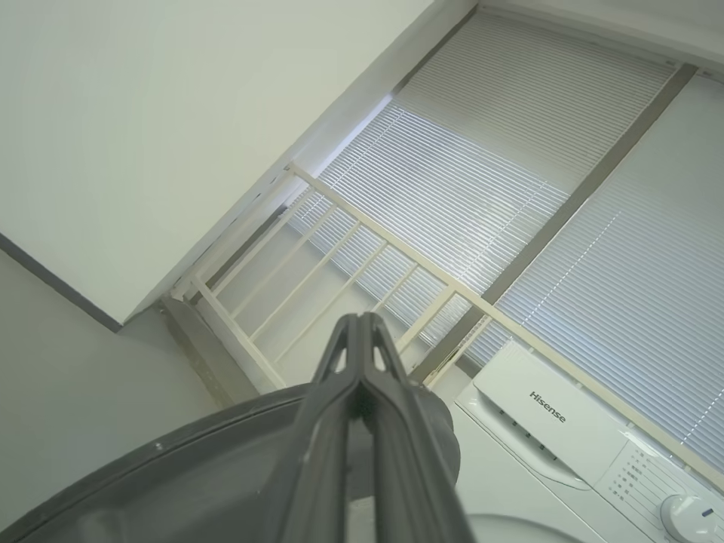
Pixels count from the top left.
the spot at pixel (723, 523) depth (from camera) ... 0.372 meters
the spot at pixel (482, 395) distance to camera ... 0.498 meters
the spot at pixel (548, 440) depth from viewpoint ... 0.448 meters
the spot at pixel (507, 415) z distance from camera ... 0.476 meters
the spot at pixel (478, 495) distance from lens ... 0.458 meters
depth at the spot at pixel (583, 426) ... 0.449 meters
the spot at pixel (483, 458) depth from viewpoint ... 0.469 meters
